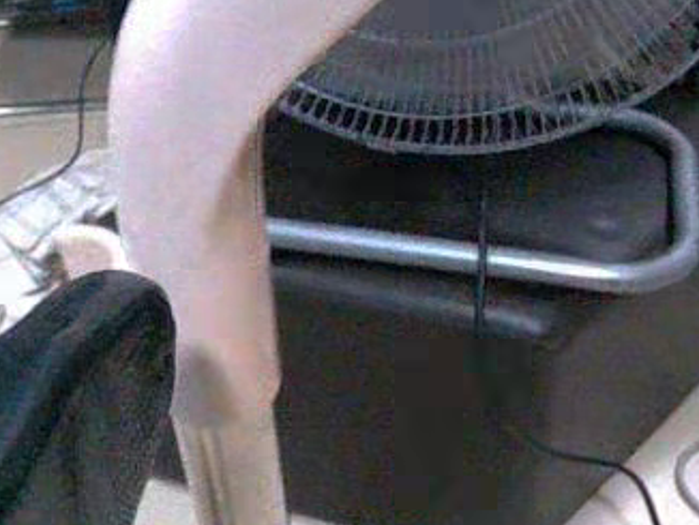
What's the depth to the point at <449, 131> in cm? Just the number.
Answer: 62.3
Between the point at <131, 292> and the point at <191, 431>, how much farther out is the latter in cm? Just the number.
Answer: 5.3
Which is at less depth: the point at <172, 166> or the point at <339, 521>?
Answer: point at <172, 166>
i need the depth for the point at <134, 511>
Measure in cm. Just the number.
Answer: 9.7
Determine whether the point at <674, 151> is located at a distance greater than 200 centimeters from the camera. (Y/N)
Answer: N.
